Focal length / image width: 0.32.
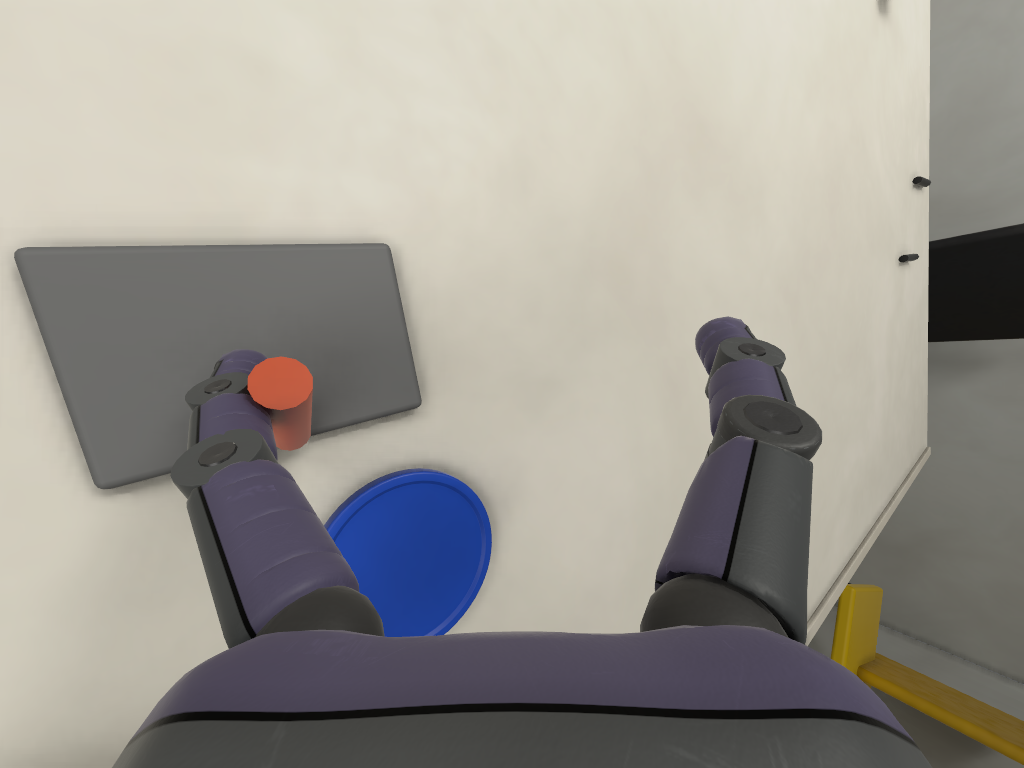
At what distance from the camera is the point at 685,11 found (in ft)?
1.124

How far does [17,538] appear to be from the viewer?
0.132 metres

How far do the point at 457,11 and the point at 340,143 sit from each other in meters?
0.118

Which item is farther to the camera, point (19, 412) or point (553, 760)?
point (19, 412)

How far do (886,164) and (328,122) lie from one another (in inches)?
40.81

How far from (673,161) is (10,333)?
17.02 inches

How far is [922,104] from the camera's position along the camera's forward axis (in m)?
0.873

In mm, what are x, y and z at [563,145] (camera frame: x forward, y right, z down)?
(267, 37, -173)

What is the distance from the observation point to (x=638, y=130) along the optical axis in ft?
1.022

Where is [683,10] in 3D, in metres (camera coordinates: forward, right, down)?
(0.341, 0.159, -0.347)

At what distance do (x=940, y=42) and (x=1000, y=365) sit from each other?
4.566 ft

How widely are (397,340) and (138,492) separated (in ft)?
0.401

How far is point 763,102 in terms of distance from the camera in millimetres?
433

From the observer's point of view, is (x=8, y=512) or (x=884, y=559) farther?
(x=884, y=559)

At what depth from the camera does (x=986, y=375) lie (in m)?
1.630

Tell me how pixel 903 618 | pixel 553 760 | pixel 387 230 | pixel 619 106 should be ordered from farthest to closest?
pixel 903 618 > pixel 619 106 > pixel 387 230 > pixel 553 760

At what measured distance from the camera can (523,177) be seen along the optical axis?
9.78 inches

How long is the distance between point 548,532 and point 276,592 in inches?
9.38

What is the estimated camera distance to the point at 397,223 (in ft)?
0.666

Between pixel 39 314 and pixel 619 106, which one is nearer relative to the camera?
pixel 39 314

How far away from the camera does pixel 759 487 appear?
0.217ft

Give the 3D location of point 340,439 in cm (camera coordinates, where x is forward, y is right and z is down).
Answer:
(19.1, -8.9, 2.9)

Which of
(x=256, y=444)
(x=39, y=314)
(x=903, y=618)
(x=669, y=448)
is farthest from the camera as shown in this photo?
(x=903, y=618)
